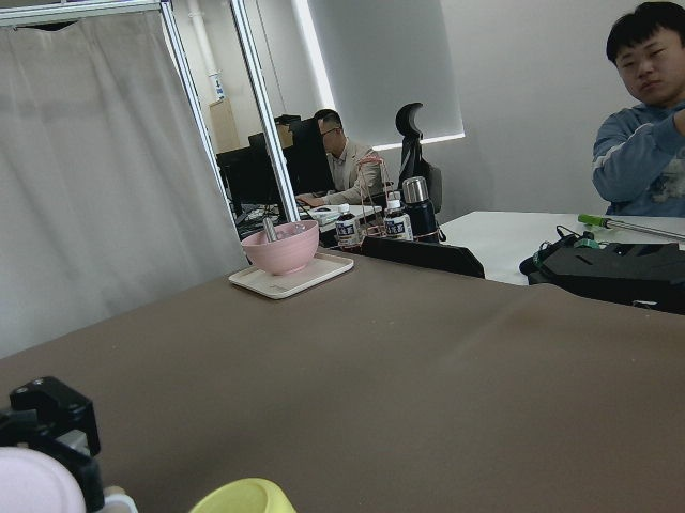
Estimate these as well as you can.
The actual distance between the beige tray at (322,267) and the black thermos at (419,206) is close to 281 millimetres.
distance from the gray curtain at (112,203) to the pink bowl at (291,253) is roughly 920 millimetres
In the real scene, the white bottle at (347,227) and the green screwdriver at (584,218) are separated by 620 millimetres, point to point.
